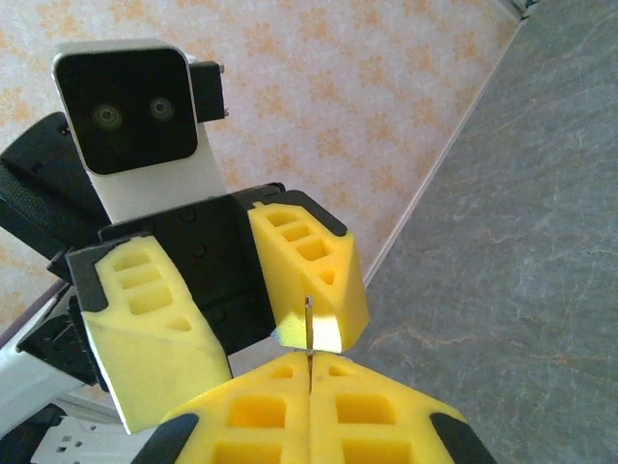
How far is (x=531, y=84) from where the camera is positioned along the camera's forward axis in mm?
517

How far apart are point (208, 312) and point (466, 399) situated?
31.4 centimetres

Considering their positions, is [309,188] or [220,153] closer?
[220,153]

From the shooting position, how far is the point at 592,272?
0.321 m

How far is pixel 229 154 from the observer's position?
2.060 ft

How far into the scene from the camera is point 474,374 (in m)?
0.370

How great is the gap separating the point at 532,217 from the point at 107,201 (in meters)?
0.408

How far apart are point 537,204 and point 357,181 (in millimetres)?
333

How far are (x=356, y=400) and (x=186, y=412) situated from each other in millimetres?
31

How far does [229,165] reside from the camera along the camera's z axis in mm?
632

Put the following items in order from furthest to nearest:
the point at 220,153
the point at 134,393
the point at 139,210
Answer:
the point at 220,153, the point at 139,210, the point at 134,393

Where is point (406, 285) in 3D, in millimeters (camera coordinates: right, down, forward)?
(132, 81, 536)

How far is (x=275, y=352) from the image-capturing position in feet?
2.373

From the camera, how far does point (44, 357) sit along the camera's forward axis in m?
0.266

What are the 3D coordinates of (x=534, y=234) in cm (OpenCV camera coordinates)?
(23.2, 0.6, 39.2)

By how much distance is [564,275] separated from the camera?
34.1cm

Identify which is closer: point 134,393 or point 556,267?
point 134,393
